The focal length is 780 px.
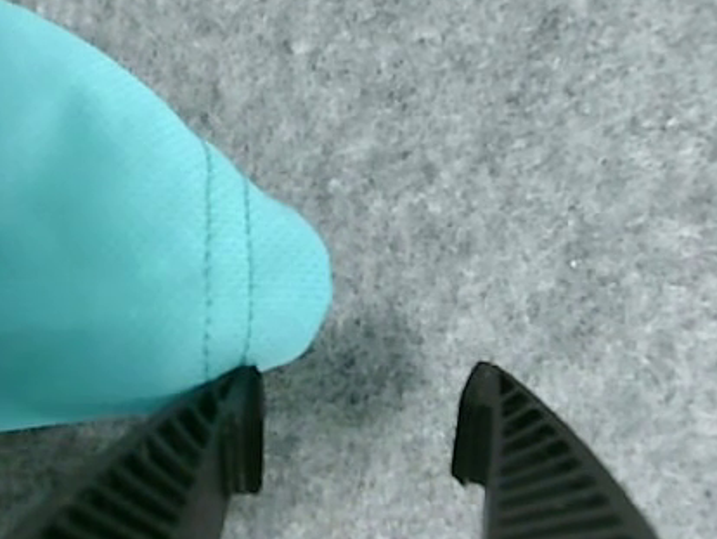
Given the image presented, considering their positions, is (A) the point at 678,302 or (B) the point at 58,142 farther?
(A) the point at 678,302

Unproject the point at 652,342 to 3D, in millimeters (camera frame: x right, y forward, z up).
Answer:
(52, 142, -13)

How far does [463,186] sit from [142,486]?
0.078 meters

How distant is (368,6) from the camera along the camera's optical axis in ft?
0.475

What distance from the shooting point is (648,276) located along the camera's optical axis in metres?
0.142

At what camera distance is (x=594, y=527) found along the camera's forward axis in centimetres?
9.1

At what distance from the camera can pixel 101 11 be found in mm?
147

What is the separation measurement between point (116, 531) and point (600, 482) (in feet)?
0.189

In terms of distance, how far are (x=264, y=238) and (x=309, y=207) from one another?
1.01 inches

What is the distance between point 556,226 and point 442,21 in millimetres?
43

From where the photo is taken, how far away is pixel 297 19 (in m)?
0.145

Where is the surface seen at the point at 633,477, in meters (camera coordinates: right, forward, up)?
(0.049, 0.143, -0.037)

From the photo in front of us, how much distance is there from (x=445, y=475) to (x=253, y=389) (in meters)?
0.044

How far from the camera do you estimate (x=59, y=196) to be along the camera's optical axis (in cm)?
11.4

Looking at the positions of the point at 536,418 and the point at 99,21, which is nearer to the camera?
the point at 536,418

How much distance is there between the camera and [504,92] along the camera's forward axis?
0.144m

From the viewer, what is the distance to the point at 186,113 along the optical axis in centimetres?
14.6

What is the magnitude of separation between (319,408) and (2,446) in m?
0.060

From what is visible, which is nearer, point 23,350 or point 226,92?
point 23,350

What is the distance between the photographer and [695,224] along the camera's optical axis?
5.59 inches

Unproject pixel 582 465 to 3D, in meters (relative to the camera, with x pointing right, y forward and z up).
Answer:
(0.028, 0.101, -0.025)
